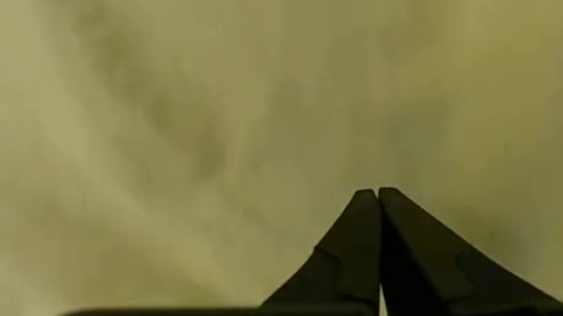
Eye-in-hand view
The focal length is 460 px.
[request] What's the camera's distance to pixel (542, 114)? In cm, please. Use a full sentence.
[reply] Measured from the camera, pixel (542, 114) is 10.1cm away.
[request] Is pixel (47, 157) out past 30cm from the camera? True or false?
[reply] False
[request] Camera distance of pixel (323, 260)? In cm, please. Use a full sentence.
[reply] The distance between the lens and pixel (323, 260) is 7.1cm.
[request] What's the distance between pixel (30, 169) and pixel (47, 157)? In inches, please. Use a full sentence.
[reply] Between pixel (30, 169) and pixel (47, 157), the distance is 0.3in.
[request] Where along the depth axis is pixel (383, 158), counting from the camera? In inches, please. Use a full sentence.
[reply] Pixel (383, 158) sits 4.4in from the camera.
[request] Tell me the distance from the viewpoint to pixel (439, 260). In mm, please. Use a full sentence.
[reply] The distance from the camera to pixel (439, 260) is 68mm.
